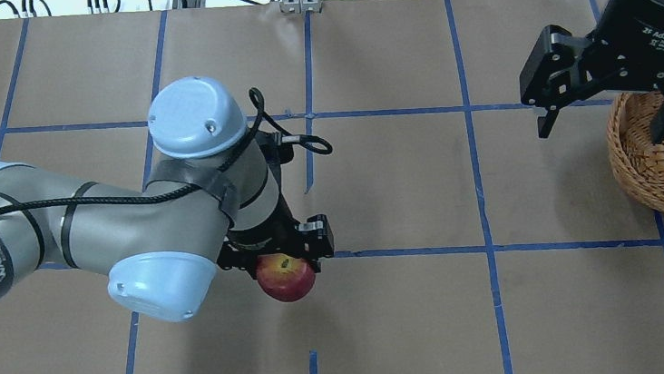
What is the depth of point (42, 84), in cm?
103.7
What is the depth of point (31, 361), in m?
0.840
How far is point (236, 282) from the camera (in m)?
0.870
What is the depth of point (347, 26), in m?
1.048
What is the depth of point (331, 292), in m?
0.860
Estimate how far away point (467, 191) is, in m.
0.909
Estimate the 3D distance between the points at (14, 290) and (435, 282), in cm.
58.5
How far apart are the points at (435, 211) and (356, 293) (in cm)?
17.1
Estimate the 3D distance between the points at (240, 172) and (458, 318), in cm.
42.1
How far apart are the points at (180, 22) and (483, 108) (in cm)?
52.6
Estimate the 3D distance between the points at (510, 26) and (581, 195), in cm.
32.4
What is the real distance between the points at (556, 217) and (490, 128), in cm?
16.9
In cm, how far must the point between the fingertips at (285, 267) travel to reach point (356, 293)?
11.8
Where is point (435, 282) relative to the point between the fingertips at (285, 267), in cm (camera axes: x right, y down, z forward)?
20.3, 2.1, 6.0
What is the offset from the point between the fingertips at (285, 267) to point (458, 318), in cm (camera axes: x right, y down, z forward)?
22.8, 6.7, 3.7
